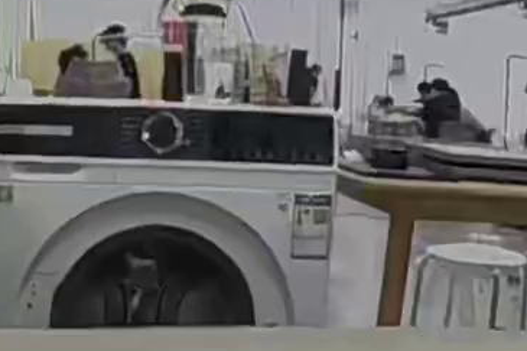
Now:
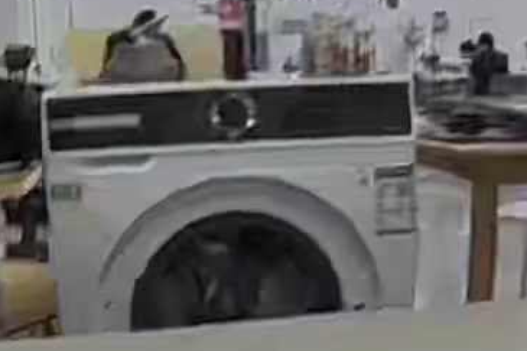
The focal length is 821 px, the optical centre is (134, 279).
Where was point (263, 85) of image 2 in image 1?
[195, 108]
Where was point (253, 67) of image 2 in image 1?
[189, 90]
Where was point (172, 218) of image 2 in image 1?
[96, 228]
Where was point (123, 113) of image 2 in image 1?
[58, 123]
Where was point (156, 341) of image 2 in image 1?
[67, 339]
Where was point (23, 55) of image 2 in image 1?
out of view
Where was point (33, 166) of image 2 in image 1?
out of view
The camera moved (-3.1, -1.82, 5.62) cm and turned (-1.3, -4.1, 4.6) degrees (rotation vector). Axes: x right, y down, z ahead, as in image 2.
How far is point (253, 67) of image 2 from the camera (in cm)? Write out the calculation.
Same point in image 1: (189, 90)
Lens distortion: too large to triangulate
Depth by eye ≈ 134.7 cm
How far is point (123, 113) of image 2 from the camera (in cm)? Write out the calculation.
Same point in image 1: (58, 123)
Lens distortion: small
Corrected for the turn = (58, 123) rotated by (1.3, 4.1, -4.6) degrees = (104, 109)
Shift in x = 104 − 123 = -19 px
Pixels from centre = 104 − 134 = -30 px
Depth = (focal length × move right − pixels from centre × move ahead) / shift = (821 × (-3.1) − (-30) × 5.62) / (-19) = (-2545.1 − (-168.6)) / (-19) = -2376.5 / (-19) = 125.1 cm
